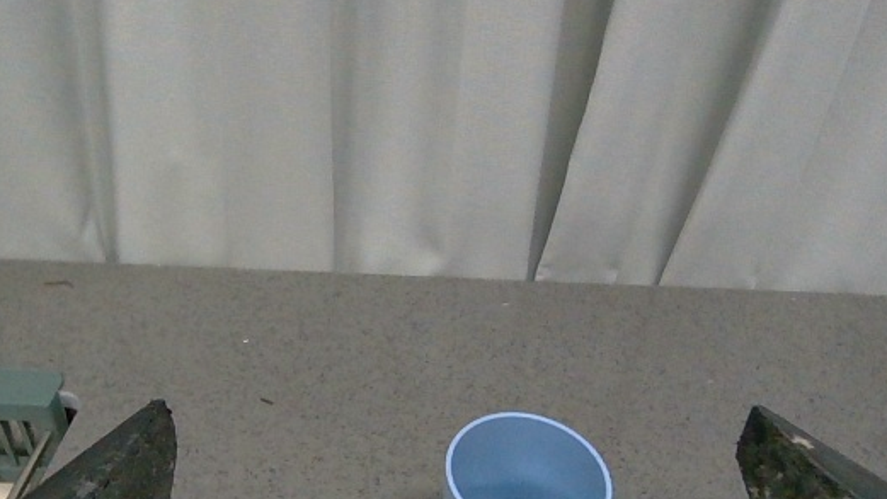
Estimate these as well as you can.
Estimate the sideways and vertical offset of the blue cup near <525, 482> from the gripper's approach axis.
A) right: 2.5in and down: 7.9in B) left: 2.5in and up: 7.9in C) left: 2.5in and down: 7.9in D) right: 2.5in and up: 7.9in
A

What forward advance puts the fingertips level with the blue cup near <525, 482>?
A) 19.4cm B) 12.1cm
A

